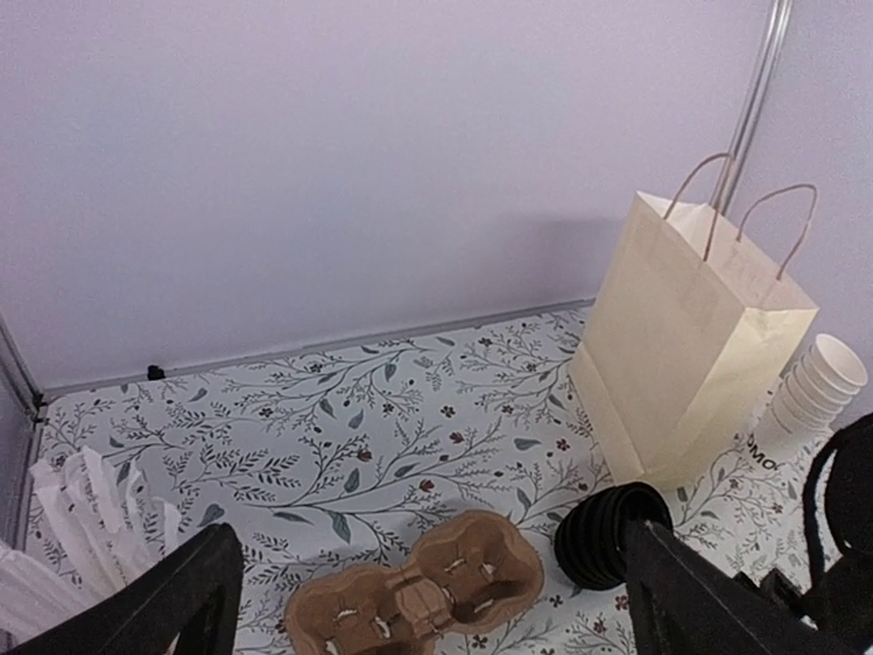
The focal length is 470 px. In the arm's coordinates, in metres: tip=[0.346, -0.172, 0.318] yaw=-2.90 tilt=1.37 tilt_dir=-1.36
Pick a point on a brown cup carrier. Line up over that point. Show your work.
Brown cup carrier: at (471, 573)
Going straight down, the gripper lands: below the image
Error right in the image ≈ 0.075 m
Error up in the image ≈ 0.122 m
Image right, in the arm's axes = (cos(yaw), sin(yaw)) = (cos(-2.90), sin(-2.90)) = (-0.971, -0.239)
Image up, in the arm's axes = (-sin(yaw), cos(yaw)) = (0.239, -0.971)
Move = error right * image right + error up * image up = 0.075 * (-0.971, -0.239) + 0.122 * (0.239, -0.971) = (-0.044, -0.136) m
Target = tip + move = (0.346, -0.172) + (-0.044, -0.136) = (0.302, -0.308) m
Distance to move = sqrt((-0.044)^2 + (-0.136)^2) = 0.143 m
Lined up before moving (within 0.02 m)? 0.143 >= 0.02, so no
